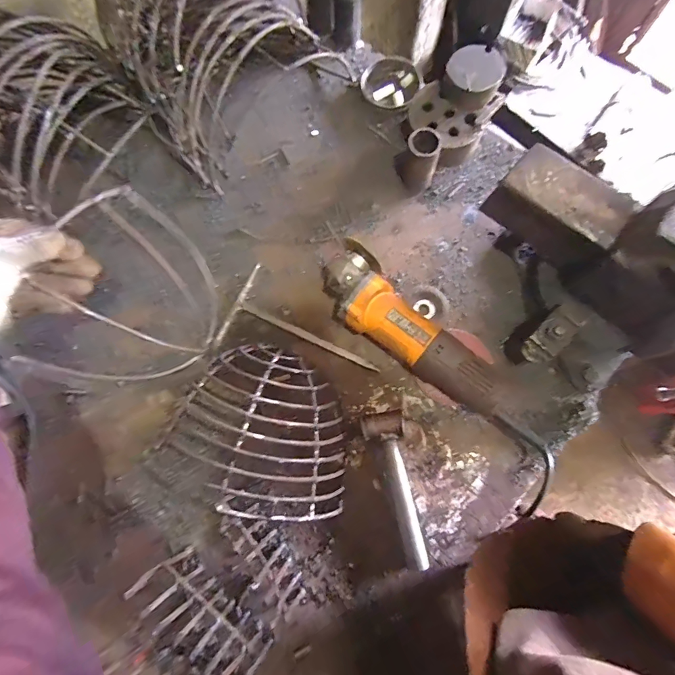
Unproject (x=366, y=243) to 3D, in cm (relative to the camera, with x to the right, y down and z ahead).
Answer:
(4.2, -13.4, 54.7)

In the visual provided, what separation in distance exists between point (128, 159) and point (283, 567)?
54.2 centimetres

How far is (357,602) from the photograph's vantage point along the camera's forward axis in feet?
1.43

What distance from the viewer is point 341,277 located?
47.5 centimetres

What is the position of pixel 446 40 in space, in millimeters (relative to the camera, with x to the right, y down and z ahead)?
(355, -971, 1246)

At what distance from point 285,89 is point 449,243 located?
13.58 inches

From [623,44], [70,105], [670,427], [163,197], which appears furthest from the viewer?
[623,44]

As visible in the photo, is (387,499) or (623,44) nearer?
(387,499)

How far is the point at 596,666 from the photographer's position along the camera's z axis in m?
0.17

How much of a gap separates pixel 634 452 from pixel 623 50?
1457mm

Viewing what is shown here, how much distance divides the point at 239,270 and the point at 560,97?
108.9 cm

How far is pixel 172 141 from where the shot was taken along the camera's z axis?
52.6cm

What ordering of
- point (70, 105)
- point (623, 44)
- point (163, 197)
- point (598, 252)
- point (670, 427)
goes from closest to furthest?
point (598, 252)
point (70, 105)
point (163, 197)
point (670, 427)
point (623, 44)

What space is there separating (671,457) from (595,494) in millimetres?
272

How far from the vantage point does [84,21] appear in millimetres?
531

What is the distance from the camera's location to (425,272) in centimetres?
53.3

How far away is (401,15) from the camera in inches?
44.33

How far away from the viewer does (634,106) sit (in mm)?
1021

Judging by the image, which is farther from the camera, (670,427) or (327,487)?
(670,427)

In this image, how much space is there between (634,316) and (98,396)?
66.0cm

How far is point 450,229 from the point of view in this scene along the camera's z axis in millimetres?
542

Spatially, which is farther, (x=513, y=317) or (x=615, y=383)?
(x=615, y=383)

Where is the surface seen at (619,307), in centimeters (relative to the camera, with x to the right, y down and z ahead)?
(30.9, -3.3, 41.8)
